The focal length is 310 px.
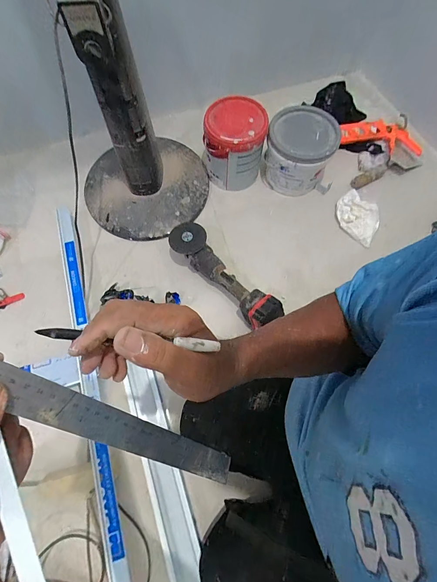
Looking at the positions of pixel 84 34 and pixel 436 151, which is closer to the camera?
pixel 84 34

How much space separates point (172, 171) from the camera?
37.80 inches

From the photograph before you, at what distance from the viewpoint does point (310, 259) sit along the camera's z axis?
3.120 ft

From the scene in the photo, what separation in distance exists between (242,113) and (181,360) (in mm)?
803

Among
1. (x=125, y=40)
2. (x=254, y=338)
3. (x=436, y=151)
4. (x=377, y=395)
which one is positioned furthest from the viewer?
(x=436, y=151)

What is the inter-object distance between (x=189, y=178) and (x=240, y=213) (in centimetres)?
19.9

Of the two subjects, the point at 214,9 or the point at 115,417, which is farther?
the point at 214,9

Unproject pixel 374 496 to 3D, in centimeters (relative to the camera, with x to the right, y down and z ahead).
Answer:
(12.5, 16.5, 24.6)

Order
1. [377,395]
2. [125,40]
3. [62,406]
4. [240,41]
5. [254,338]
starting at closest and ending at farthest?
[62,406] < [377,395] < [254,338] < [125,40] < [240,41]

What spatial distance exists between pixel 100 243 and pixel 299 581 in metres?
0.86

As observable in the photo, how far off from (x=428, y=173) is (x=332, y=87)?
0.41 meters

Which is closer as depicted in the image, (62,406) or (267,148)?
(62,406)

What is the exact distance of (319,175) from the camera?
3.070 feet

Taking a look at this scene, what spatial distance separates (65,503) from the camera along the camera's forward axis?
2.264 feet

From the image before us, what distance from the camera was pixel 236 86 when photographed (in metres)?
1.03

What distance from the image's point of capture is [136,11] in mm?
820

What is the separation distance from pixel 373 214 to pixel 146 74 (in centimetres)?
91.7

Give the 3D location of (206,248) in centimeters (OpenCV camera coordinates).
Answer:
(-3.1, -11.7, 83.6)

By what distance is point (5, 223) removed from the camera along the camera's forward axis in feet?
3.15

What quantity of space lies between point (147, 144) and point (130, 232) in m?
0.25

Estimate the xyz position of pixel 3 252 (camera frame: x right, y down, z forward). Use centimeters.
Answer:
(-62.0, -11.2, 88.4)

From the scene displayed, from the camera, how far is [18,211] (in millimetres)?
946

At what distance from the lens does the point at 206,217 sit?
3.067ft
